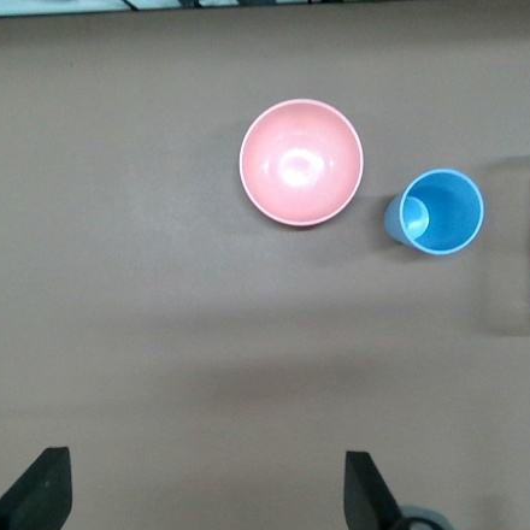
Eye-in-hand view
Query: Does the pink bowl at (300, 162) lie left or right of the jaws?
A) left B) right
Result: B)
Query: What's the approach-axis offset to the pink bowl at (300, 162) from the fingertips?
A) 22.8 cm B) 40.8 cm
Result: B)
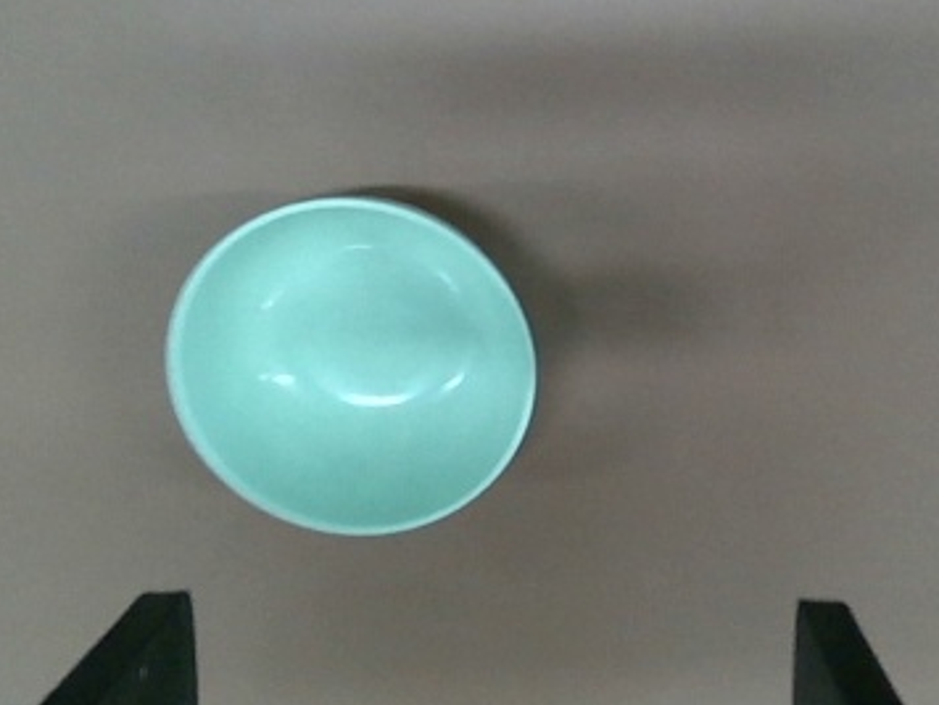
Query: Does the green bowl at (354, 368) lie left or right of the jaws?
A) left B) right
Result: A)
Query: What's the approach-axis offset to the green bowl at (354, 368) from the fingertips?
A) 45.7 cm B) 26.5 cm C) 78.6 cm
Result: B)
